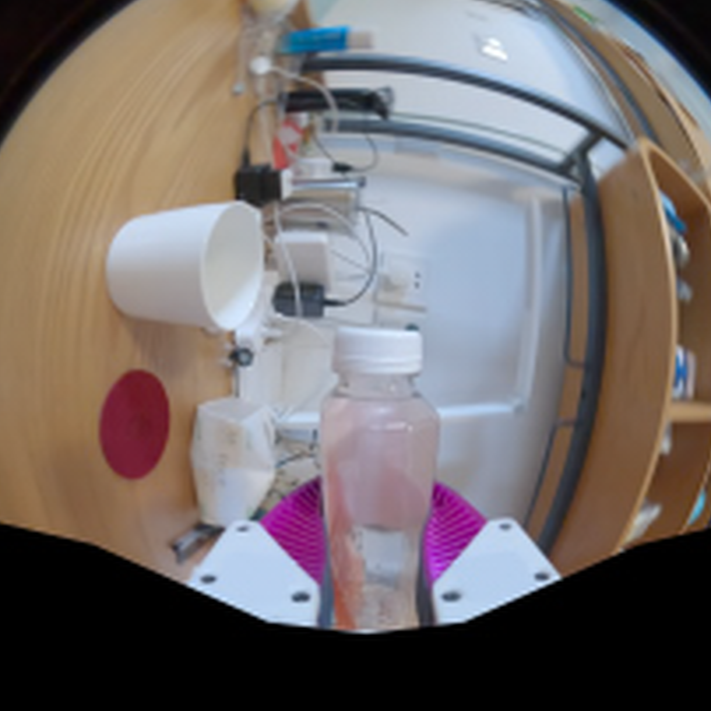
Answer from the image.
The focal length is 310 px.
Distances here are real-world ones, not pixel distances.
**Question:** Please compute the straight-line distance between pixel [385, 512] and pixel [364, 103]. A rough figure will do.
**Answer:** 17 inches

**Question:** Kindly provide the distance between pixel [191, 550] and pixel [350, 191]. A rough figure will do.
**Answer:** 18 inches

**Question:** Guess how far pixel [135, 304] is from the lens. A rough figure will do.
**Answer:** 6 inches

**Question:** what depth is pixel [364, 103] at
A rough figure will do.
**Answer:** 11 inches

**Question:** How far does the camera sit from pixel [350, 191]? A rough figure will do.
**Answer:** 13 inches

**Question:** Which is nearer in depth, pixel [385, 512] or pixel [476, 237]?
**Answer:** Pixel [385, 512]

